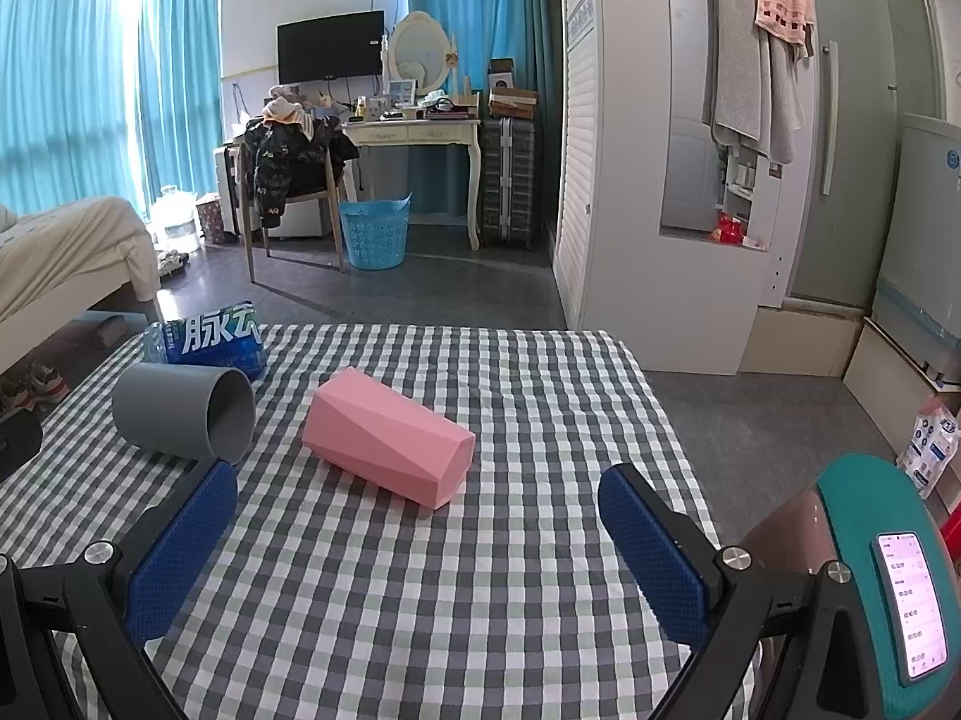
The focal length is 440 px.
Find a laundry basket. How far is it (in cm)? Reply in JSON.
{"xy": [375, 227], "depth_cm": 197.1}
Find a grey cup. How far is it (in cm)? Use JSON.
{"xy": [191, 412], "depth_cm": 25.4}
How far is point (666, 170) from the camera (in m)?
0.953
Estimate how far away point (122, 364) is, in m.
0.409
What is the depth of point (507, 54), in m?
2.123
